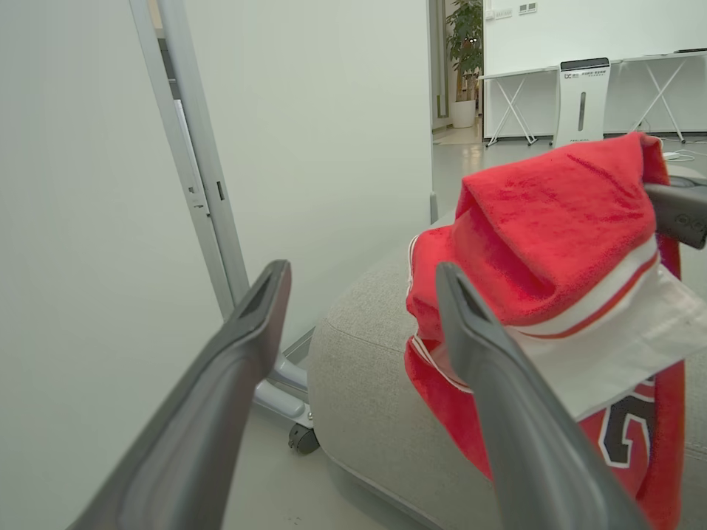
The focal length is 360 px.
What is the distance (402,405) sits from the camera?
415 mm

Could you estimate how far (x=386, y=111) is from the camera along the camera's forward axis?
3.543 feet

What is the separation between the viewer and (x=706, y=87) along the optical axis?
2.80 metres

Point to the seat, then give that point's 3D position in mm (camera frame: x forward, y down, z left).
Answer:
(358, 368), at (455, 129, -7)

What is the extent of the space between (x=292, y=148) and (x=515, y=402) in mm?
801

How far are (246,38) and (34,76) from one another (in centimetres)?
35.7

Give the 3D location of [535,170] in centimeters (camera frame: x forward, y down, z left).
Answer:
(15.8, -4.2, -8.0)

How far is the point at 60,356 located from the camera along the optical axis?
19.38 inches

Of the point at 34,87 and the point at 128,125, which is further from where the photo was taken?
the point at 128,125

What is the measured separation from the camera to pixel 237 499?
607mm

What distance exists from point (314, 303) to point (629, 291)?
2.710 ft

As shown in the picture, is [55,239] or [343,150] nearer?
[55,239]

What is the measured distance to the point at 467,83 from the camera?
14.404ft

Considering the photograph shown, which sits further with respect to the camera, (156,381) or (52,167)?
(156,381)

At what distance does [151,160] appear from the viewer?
22.09 inches

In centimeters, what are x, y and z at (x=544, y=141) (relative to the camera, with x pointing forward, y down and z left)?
(354.0, -122.8, -189.3)

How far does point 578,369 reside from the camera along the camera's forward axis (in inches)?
6.46

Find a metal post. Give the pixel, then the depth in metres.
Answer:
(197, 147), 0.624 metres

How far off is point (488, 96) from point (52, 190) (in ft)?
12.97
